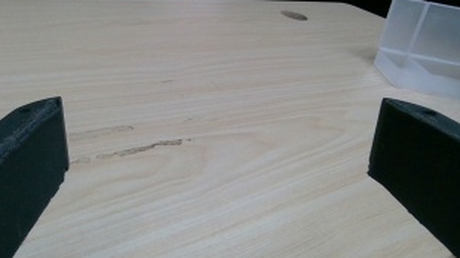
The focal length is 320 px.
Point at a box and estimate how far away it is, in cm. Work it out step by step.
Position in the image: (438, 46)
Edge pixels: (434, 93), (451, 6)
Size in pixels = sqrt((451 - 434)^2 + (93 - 6)^2) = 89 px
True size: about 10.6 cm
Depth = focal length * true size / size in pixels = 320 * 10.6 / 89 = 38.1 cm
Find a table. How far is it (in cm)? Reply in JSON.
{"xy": [217, 154], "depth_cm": 23.0}
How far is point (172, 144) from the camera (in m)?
0.23
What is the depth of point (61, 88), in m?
0.27
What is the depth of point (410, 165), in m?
0.08
